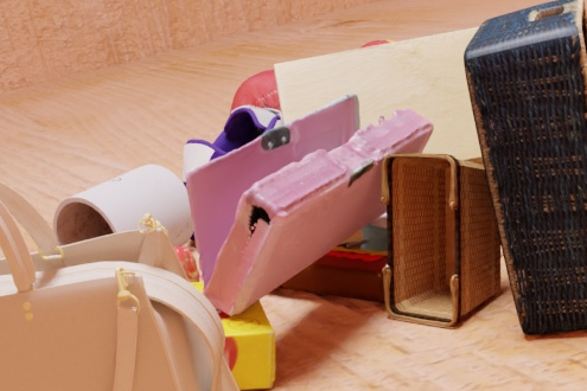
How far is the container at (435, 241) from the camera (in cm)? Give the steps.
Endpoints: (441, 154), (441, 326)
Actual span: about 11.8 cm
Apparent span = 326 - 154 = 172 px
Focal length: about 1090 px
Distance = focal length * actual span / apparent span = 1090 * 11.8 / 172 = 74.8 cm
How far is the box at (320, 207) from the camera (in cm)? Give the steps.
Endpoints: (201, 272), (429, 121)
Actual span: about 19.0 cm
Apparent span = sqrt((429 - 201)^2 + (272 - 121)^2) = 273 px
Distance = focal length * actual span / apparent span = 1090 * 19.0 / 273 = 75.9 cm
